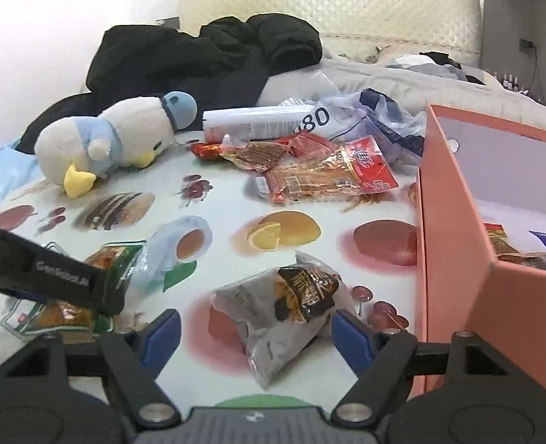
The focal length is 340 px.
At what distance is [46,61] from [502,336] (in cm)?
187.3

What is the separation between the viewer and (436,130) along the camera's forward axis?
0.28 meters

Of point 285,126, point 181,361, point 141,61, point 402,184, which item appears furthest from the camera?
point 141,61

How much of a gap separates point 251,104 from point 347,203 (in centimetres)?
37.1

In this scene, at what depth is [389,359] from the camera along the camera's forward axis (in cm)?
7.6

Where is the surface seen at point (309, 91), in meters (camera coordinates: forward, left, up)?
(0.641, -0.075, 0.263)

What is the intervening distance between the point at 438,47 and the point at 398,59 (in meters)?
0.71

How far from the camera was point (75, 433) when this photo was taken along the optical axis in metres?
0.04

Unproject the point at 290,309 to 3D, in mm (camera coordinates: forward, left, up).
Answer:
(194, -11, -52)

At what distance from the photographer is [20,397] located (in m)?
0.05

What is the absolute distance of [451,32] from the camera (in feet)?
4.92

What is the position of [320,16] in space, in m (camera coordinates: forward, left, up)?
(1.610, -0.277, 1.143)

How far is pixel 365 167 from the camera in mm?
419

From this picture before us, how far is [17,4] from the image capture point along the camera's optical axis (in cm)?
94.6

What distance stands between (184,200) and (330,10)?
1707 mm

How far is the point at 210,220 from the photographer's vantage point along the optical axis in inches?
14.19

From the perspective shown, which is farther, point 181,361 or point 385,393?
point 181,361

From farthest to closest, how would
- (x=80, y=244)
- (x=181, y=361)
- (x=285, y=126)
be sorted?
(x=285, y=126)
(x=80, y=244)
(x=181, y=361)

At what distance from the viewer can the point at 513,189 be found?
360 mm

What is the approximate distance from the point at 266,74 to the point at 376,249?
54.3 cm

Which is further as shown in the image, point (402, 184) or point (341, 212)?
point (402, 184)

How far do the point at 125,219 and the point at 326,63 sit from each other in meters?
0.62
